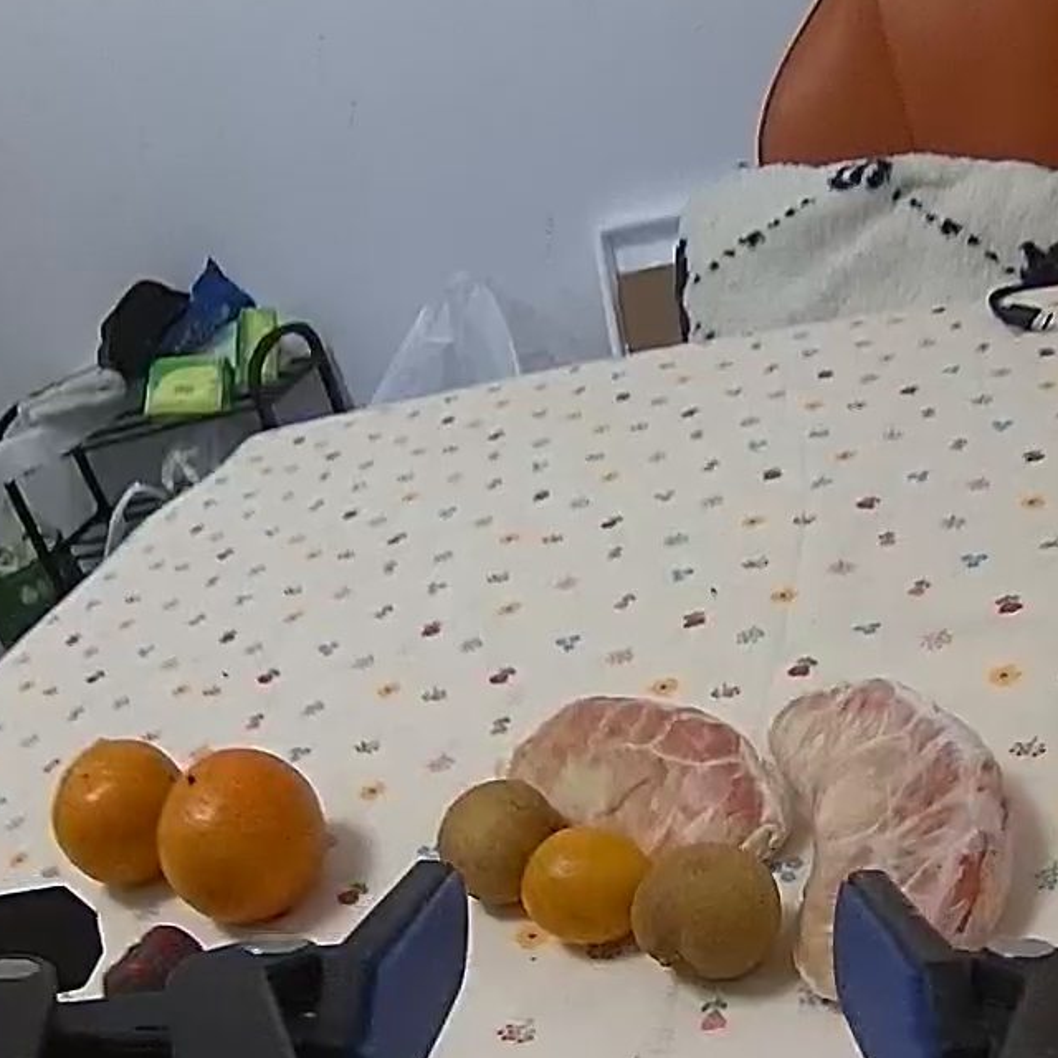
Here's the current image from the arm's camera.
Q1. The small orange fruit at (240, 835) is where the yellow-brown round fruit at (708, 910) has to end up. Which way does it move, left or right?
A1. left

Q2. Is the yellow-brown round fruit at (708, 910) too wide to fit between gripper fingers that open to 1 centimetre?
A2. yes

